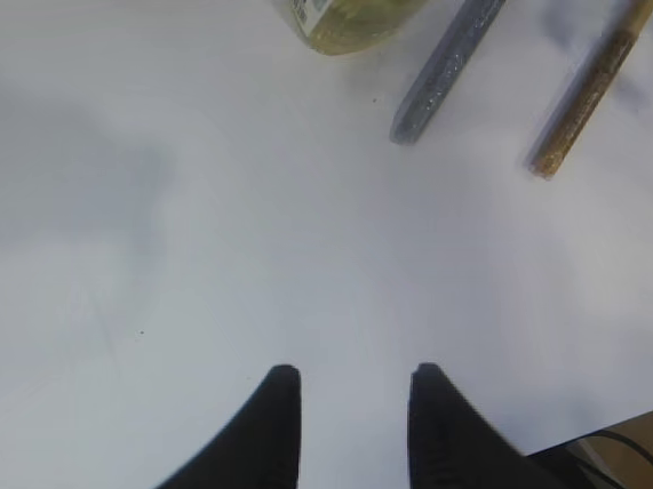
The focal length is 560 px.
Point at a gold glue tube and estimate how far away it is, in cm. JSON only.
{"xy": [592, 81], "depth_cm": 33.6}
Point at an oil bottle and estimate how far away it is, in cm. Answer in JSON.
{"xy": [347, 21], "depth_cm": 25.7}
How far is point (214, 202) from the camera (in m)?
0.29
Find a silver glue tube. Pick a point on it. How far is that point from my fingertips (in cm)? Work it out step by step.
Where the fingertips would meet: pixel (356, 403), depth ~ 12.0 cm
Silver glue tube: pixel (446, 69), depth ~ 31.1 cm
Forward = object depth - fingertip depth = 31.1 - 12.0 = 19.1 cm
Right of the fingertips ~ 5.3 cm
Down from the fingertips ~ -13.4 cm
Distance = sqrt(forward**2 + right**2 + down**2) = sqrt(19.1**2 + 5.3**2 + (-13.4)**2) = 23.9 cm
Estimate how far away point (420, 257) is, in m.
0.32
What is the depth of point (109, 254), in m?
0.28
